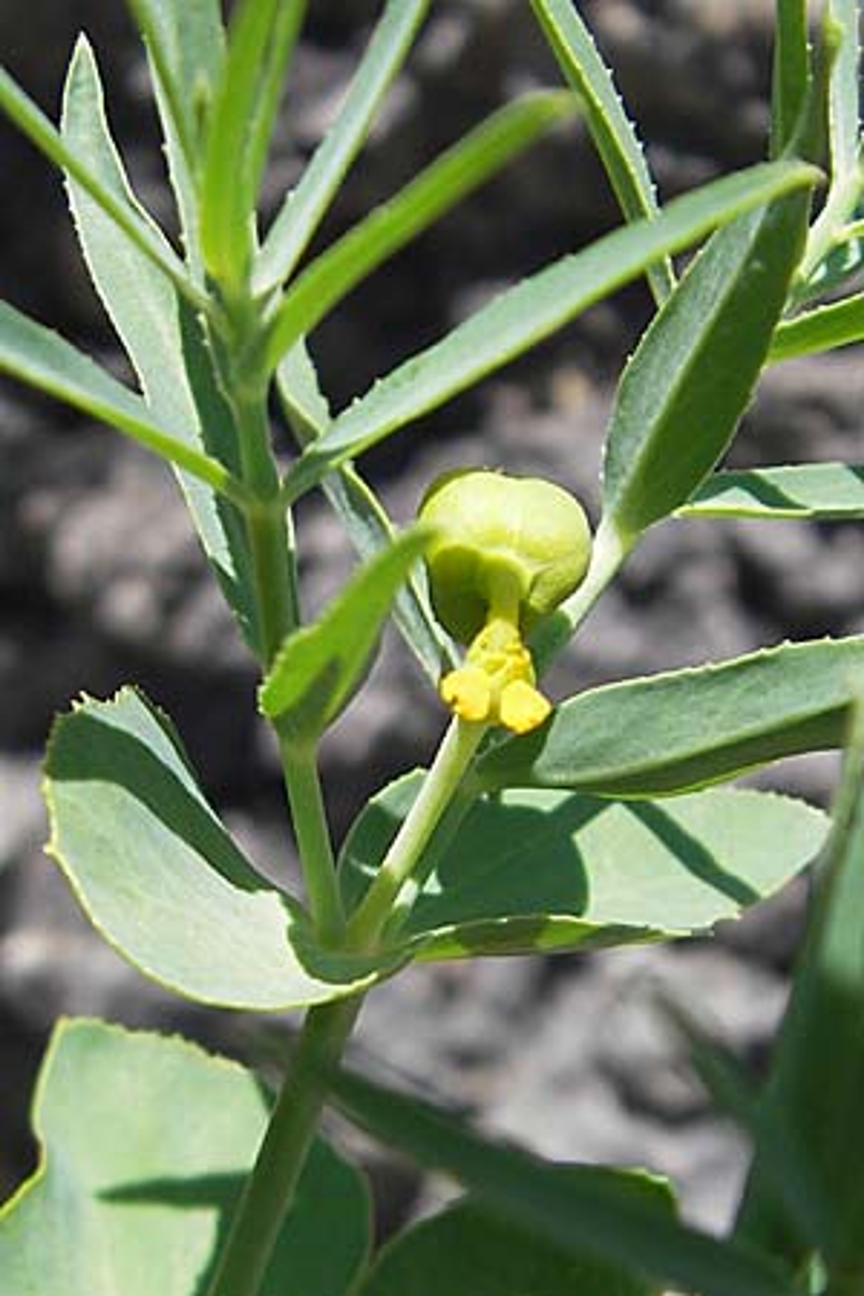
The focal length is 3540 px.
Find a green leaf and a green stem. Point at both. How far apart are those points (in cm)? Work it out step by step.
Green leaf: at (156, 332), depth ≈ 10.4 cm
Green stem: at (416, 830), depth ≈ 10.0 cm
Difference across the image ≈ 1.6 cm
Depth difference = 10.4 − 10.0 = 0.4 cm
Total distance = √(difference across the image² + depth difference²) = √(1.6² + 0.4²) = 1.6 cm
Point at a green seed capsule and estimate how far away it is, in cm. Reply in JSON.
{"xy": [502, 548], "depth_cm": 9.7}
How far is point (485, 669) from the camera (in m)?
0.10
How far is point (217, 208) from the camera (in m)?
0.09
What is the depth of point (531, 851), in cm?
10.8
